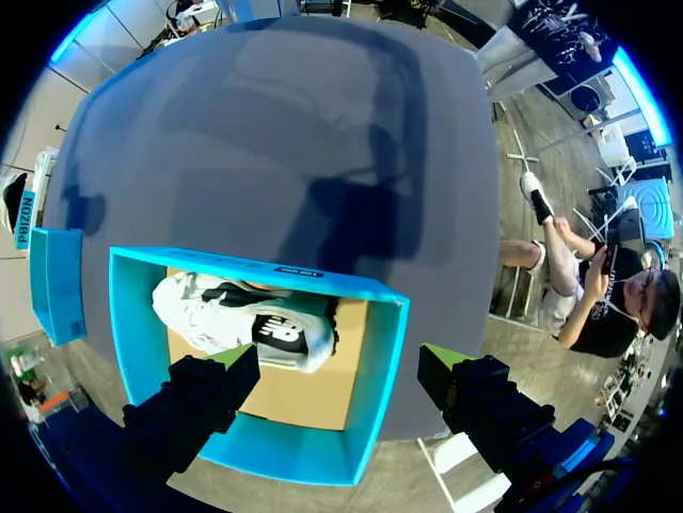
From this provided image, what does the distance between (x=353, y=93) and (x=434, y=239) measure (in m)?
0.30

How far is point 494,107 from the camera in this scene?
1.15 m

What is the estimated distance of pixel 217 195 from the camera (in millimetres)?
322

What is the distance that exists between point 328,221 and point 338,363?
0.736ft

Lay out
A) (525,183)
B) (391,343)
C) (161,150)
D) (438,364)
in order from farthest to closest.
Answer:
(525,183) > (161,150) > (391,343) > (438,364)

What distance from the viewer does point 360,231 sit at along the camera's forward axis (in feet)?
1.11

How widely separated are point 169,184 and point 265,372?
0.38 meters

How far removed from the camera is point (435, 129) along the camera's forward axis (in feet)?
1.11

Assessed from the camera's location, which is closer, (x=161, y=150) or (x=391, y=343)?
(x=391, y=343)

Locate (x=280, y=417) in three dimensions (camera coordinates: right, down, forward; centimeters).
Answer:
(-11.0, 28.5, 33.3)

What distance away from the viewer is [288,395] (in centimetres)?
33.3

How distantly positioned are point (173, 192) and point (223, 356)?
0.38m

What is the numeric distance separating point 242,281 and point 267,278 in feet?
0.41

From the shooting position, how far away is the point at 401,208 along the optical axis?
0.34 meters

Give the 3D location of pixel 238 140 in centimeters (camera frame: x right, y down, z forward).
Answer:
(-17.5, -20.9, 32.1)

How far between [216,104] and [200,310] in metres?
0.38

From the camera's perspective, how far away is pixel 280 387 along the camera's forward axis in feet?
1.09

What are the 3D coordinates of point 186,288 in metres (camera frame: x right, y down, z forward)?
(-0.207, 0.035, 0.252)

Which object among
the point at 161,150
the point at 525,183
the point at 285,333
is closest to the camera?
the point at 285,333

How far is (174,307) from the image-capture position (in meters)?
0.24

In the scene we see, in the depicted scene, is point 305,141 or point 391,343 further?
point 305,141

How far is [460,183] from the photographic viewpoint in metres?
0.34

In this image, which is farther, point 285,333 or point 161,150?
point 161,150
